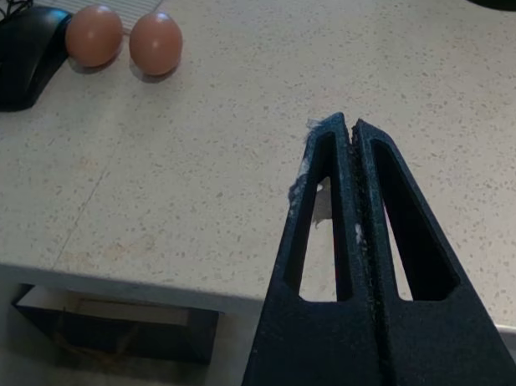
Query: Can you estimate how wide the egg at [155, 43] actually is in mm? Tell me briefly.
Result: roughly 43mm
